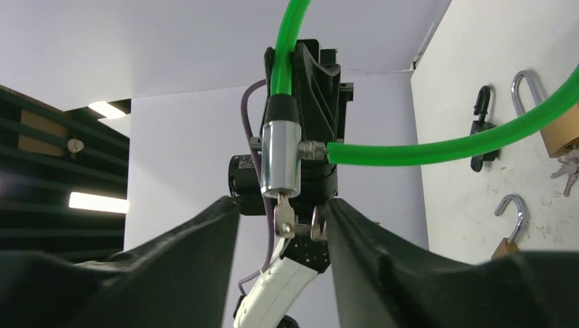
Which edge of the image, right or left, should be trimmed inward to remove the brass padlock near 505,244 while keeping the cylinder near 282,131?

Right

Counting pixel columns from the left edge, does the brass padlock near 505,244 come before the middle column?

No

Which of the brass padlock near 505,244 or the cylinder near 282,131 could the wrist camera touch with a longer straight move?

The brass padlock

If the image is read out row by row starting from the top, is the cylinder near 282,131 reached after the brass padlock near 505,244?

No

Suppose a depth sensor's output is colored so far things are bright and near things are dark. Which of the cylinder near 282,131 or the brass padlock near 505,244 shows up brighter?

The brass padlock

